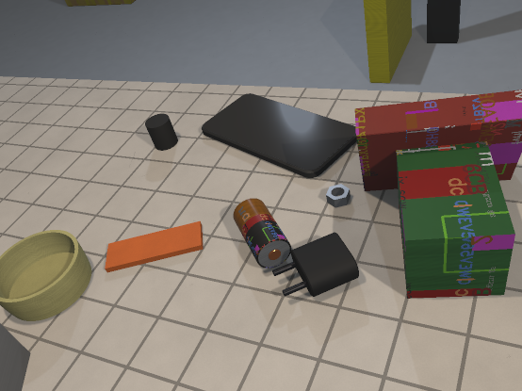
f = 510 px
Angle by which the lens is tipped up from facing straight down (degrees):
50°
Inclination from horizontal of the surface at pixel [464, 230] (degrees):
0°
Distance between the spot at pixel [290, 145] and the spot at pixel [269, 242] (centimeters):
13.1cm
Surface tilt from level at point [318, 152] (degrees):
0°
